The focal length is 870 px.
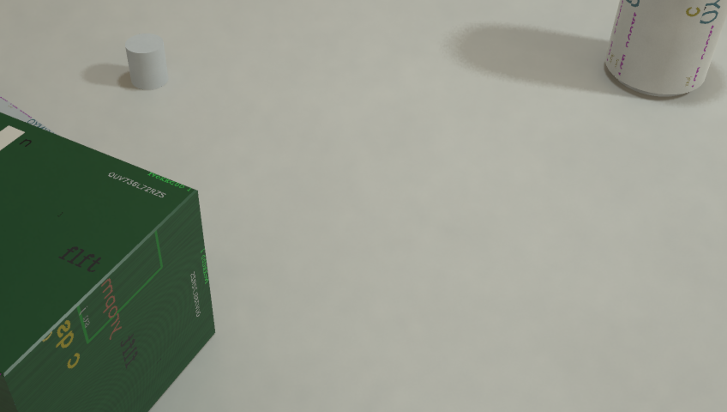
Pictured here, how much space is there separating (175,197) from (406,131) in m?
0.231

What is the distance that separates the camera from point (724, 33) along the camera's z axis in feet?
2.225

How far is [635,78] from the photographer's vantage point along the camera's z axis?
60.2 cm

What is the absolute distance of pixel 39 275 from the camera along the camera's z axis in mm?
336

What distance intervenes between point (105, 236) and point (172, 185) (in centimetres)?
3.9

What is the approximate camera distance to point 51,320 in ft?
1.048

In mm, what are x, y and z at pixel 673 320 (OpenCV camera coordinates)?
(162, 60, 457)

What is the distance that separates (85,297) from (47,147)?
0.097m

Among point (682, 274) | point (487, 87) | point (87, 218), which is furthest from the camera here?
point (487, 87)

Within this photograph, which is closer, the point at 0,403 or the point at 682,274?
the point at 0,403

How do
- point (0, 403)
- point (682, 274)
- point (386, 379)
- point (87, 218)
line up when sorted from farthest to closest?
point (682, 274)
point (386, 379)
point (87, 218)
point (0, 403)

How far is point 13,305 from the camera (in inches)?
12.77

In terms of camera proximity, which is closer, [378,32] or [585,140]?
[585,140]

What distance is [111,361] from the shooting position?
36.1 cm

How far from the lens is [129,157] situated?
1.778ft

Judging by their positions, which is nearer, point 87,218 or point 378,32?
point 87,218

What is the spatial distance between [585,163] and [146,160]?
0.901ft

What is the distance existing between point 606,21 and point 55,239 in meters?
0.486

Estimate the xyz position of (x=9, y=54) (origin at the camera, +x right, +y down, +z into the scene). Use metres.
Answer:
(-0.252, -0.108, 0.623)

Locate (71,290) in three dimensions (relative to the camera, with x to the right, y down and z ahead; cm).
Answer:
(-11.0, 3.2, 33.1)

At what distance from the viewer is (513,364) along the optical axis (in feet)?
1.418

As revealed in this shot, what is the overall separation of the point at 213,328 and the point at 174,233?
8.2 centimetres

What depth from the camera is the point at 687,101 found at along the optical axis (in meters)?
0.607
